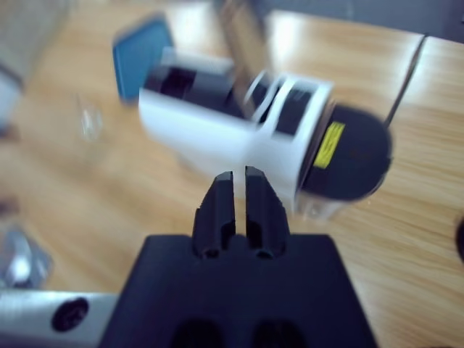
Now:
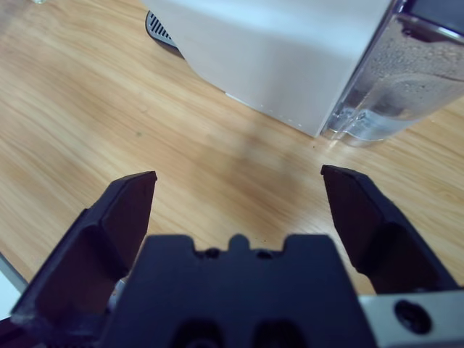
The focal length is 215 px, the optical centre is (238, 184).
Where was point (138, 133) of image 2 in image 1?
[173, 224]
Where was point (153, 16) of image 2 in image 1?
[180, 149]
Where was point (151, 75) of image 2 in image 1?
[179, 184]
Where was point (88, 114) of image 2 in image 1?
[137, 214]
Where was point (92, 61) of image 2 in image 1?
[138, 177]
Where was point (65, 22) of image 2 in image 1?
[116, 151]
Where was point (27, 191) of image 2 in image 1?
[89, 276]
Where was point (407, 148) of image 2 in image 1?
[355, 218]
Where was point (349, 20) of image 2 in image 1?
[284, 187]
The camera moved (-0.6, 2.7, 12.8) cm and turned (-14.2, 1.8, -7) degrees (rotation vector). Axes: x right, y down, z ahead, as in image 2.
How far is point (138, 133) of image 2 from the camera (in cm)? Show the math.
Same point in image 1: (173, 224)
Lens distortion: small
With the camera's turn undone = (173, 224) rotated by (14.2, -1.8, 7) degrees = (165, 162)
Shift in y = 162 − 133 = 29 px
Pixels from centre = 162 − 184 = -22 px
Depth = (focal length × move down − pixels from centre × move ahead) / shift = (215 × 2.7 − (-22) × 12.8) / 29 = (580.5 − (-281.6)) / 29 = 862.1 / 29 = 29.7 cm
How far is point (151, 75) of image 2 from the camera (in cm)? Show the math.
Same point in image 1: (179, 184)
Lens distortion: small
With the camera's turn undone = (179, 184) rotated by (14.2, -1.8, 7) degrees = (173, 121)
Shift in y = 121 − 75 = 46 px
Pixels from centre = 121 − 184 = -63 px
Depth = (focal length × move down − pixels from centre × move ahead) / shift = (215 × 2.7 − (-63) × 12.8) / 46 = (580.5 − (-806.4)) / 46 = 1386.9 / 46 = 30.2 cm
